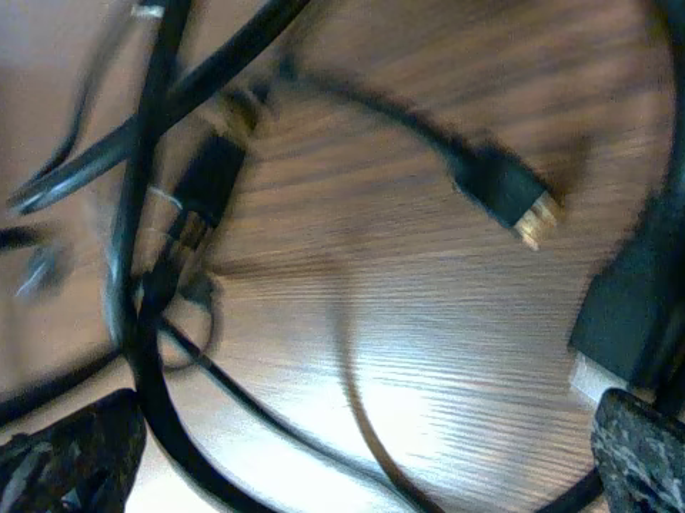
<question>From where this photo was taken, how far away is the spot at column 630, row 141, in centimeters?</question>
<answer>10.3 cm</answer>
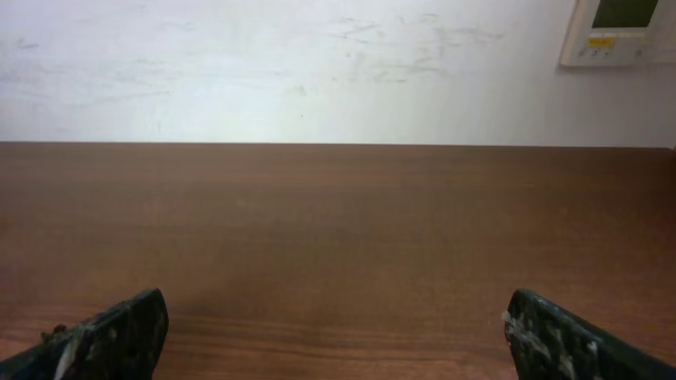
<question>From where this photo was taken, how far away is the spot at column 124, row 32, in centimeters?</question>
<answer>54.8 cm</answer>
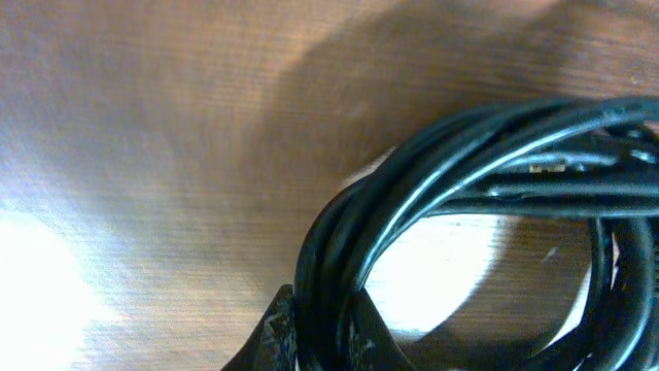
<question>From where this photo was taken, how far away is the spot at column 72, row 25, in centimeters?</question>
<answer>8.5 cm</answer>
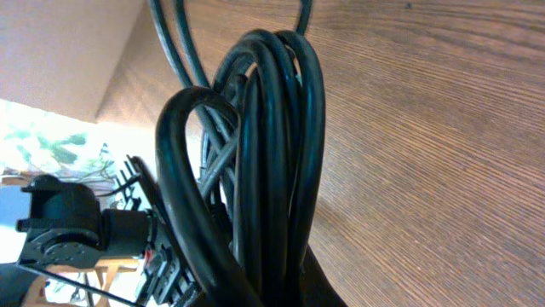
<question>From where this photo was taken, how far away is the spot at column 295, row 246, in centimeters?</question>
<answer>7.6 cm</answer>
